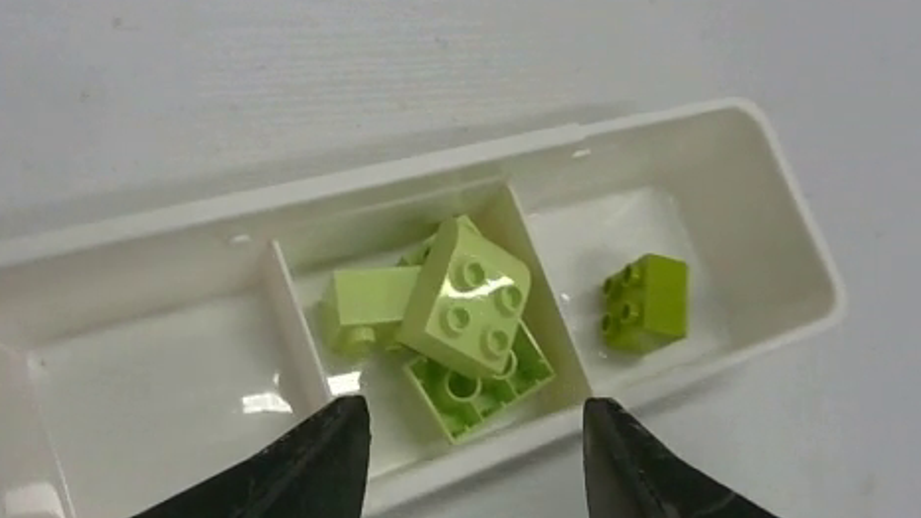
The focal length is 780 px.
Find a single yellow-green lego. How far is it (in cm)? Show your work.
Pixel: (645, 301)
Edge pixels: (642, 355), (645, 256)
Size in pixels = √((645 - 642)² + (355 - 256)²) = 99 px
Actual size ≈ 4.0 cm
Distance = focal length · actual size / size in pixels = 780 · 4.0 / 99 = 31.5 cm
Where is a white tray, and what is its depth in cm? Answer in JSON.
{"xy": [779, 220], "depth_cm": 31.3}
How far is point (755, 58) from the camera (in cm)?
40.6
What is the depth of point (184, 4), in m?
0.296
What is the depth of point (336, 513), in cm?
12.2
